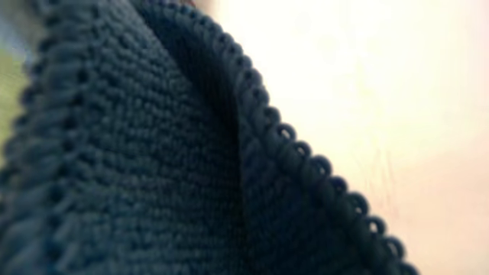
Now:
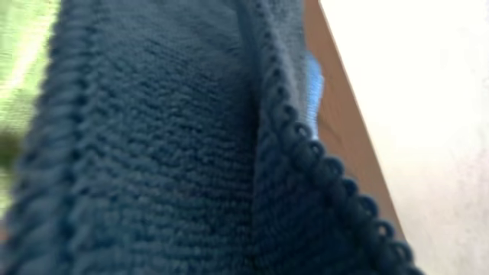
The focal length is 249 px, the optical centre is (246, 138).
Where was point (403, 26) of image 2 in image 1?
[285, 38]
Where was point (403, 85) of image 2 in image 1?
[300, 96]
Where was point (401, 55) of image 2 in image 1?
[290, 66]
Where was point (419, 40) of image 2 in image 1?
[301, 51]
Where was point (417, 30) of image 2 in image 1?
[297, 42]
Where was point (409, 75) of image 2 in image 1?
[302, 85]
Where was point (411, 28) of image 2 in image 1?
[291, 40]
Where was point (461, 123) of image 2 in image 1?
[355, 128]
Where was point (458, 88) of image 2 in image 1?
[343, 96]
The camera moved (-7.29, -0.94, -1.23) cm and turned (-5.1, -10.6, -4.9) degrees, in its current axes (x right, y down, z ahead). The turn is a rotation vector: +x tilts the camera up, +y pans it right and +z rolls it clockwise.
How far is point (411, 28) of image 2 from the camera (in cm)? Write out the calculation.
In image 1: (291, 40)
Lens distortion: small
Without the rotation = (291, 40) rotated by (5.1, 10.6, 4.9) degrees = (354, 14)
Shift in x = 354 - 411 = -57 px
Pixels from centre = 354 - 246 = 108 px
Depth = (focal length * move right - pixels from centre * move ahead) / shift = (249 * (-7.29) - 108 * (-1.23)) / (-57) = (-1815.21 - (-132.84)) / (-57) = -1682.37 / (-57) = 29.5 cm
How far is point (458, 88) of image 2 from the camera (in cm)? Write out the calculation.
In image 1: (343, 96)
Lens distortion: small
Without the rotation = (343, 96) rotated by (5.1, 10.6, 4.9) degrees = (408, 79)
Shift in x = 408 - 458 = -50 px
Pixels from centre = 408 - 246 = 162 px
Depth = (focal length * move right - pixels from centre * move ahead) / shift = (249 * (-7.29) - 162 * (-1.23)) / (-50) = (-1815.21 - (-199.26)) / (-50) = -1615.95 / (-50) = 32.3 cm
